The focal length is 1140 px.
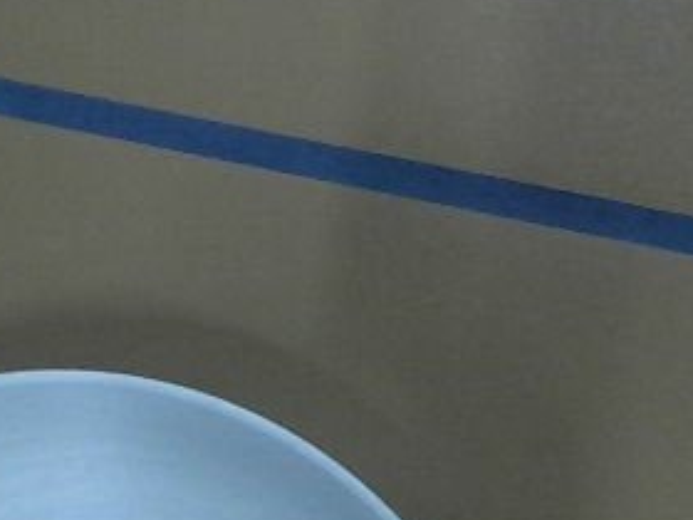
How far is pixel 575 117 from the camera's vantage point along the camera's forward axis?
0.293 m

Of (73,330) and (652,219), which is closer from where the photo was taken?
(652,219)

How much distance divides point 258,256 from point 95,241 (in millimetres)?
44

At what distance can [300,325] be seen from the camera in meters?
0.305

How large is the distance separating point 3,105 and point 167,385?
0.094 m

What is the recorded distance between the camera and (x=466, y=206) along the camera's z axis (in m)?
0.297

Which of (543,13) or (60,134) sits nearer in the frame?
(543,13)

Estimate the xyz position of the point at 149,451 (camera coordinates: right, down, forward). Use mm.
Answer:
(-48, 48, 296)

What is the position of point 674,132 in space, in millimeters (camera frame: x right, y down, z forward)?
(84, -33, 288)

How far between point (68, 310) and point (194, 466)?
0.057 metres

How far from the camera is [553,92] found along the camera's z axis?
294mm

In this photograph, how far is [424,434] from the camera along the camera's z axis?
29.7cm

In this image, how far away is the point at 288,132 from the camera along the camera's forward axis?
0.308 metres

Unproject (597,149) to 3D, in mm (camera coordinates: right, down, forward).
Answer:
(65, -29, 291)

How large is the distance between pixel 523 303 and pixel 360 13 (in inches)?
3.45

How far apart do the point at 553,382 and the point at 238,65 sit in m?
0.118

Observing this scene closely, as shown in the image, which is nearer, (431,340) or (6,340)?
(431,340)

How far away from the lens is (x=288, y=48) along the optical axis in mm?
309

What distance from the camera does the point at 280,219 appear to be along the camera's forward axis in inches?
12.09

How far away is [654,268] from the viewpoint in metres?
0.287

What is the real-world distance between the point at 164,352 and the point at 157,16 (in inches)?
3.52
